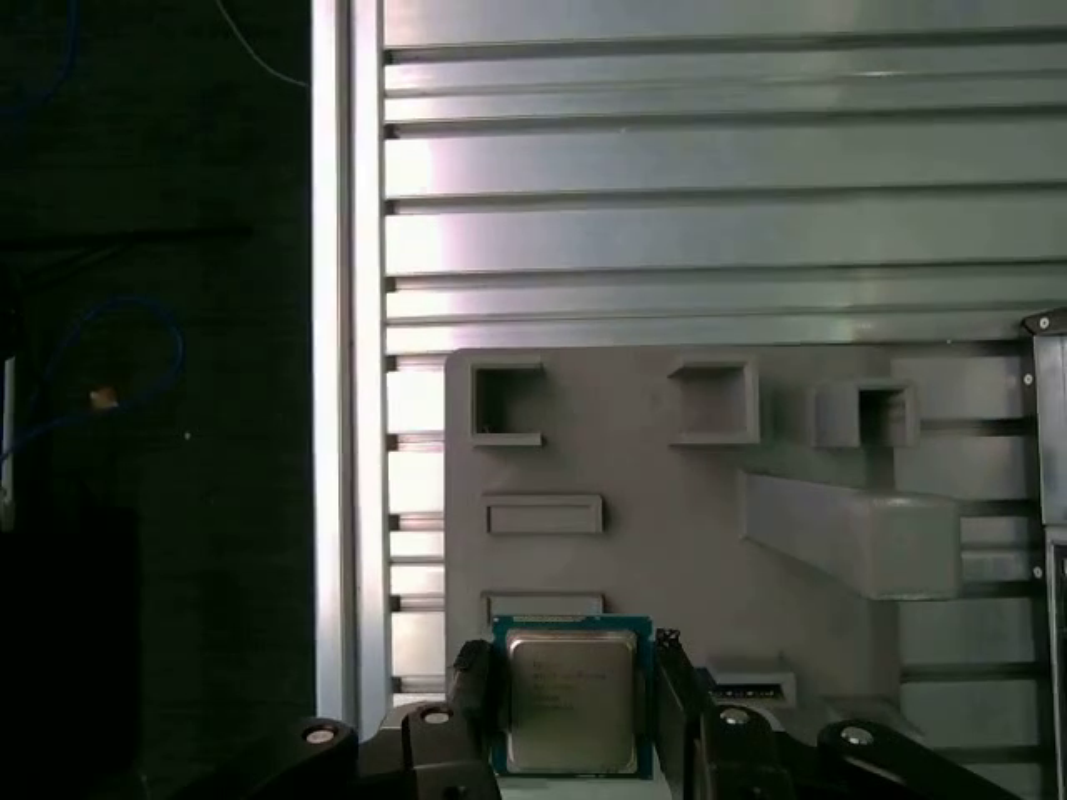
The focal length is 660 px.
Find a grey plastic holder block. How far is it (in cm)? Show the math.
Location: (869, 412)
Endpoints: (809, 414), (917, 411)
Size in the image = √((917 - 809)² + (414 - 411)²) = 108 px
Actual size ≈ 4.7 cm
Distance from the camera = focal length × actual size / size in the image = 660 × 4.7 / 108 = 28.7 cm
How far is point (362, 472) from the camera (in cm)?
33.0
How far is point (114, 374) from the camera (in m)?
1.199
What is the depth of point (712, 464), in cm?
31.9
